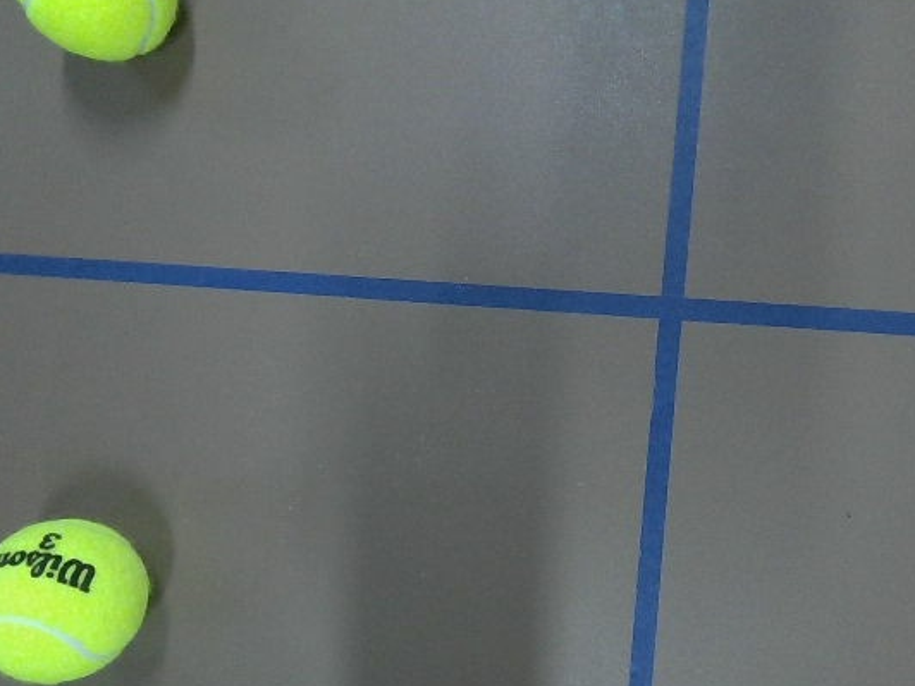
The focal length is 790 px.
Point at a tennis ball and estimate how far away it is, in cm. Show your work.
Location: (55, 599)
Opposite edges: (33, 524), (83, 676)
Apparent size = sqrt((83 - 33)^2 + (676 - 524)^2) = 160 px
Real size: about 6.7 cm
Depth = focal length * real size / apparent size = 790 * 6.7 / 160 = 33.1 cm
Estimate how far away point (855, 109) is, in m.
0.350
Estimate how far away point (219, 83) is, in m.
0.382
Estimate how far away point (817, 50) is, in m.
0.353
